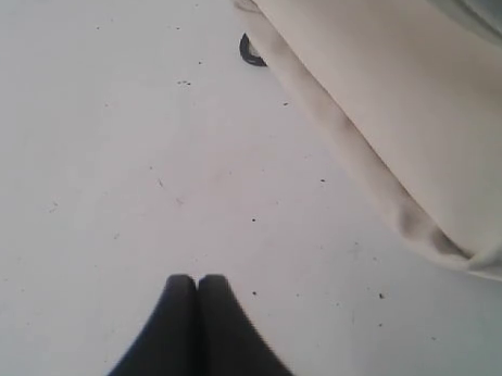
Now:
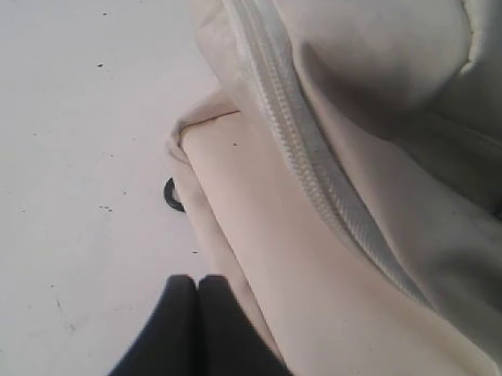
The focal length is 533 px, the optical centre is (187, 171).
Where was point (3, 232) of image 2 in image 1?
[91, 129]
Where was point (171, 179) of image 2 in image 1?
[244, 35]
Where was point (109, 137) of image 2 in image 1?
[170, 9]
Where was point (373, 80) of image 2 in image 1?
out of view
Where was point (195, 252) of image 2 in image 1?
[285, 104]
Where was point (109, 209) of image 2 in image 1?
[186, 81]
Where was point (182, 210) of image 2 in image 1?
[262, 64]
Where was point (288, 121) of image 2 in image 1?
out of view
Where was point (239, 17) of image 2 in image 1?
out of view
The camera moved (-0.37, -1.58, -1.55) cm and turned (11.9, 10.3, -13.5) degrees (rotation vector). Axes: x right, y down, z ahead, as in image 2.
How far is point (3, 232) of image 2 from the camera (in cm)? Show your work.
Same point in image 1: (91, 129)
Lens distortion: small
Without the rotation = (91, 129) rotated by (-11.9, -10.3, 13.5) degrees = (-12, 206)
Shift in y = 206 - 232 = -26 px
Pixels from centre = 206 - 171 = 35 px
Depth = (focal length × move down - pixels from centre × move ahead) / shift = (533 × (-1.58) - 35 × (-1.55)) / (-26) = (-842.14 - (-54.25)) / (-26) = -787.89 / (-26) = 30.3 cm
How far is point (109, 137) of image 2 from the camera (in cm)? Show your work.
Same point in image 1: (170, 9)
Lens distortion: small
Without the rotation = (170, 9) rotated by (-11.9, -10.3, 13.5) degrees = (101, 111)
Shift in y = 111 - 137 = -26 px
Pixels from centre = 111 - 171 = -60 px
Depth = (focal length × move down - pixels from centre × move ahead) / shift = (533 × (-1.58) - (-60) × (-1.55)) / (-26) = (-842.14 - 93) / (-26) = -935.14 / (-26) = 36.0 cm
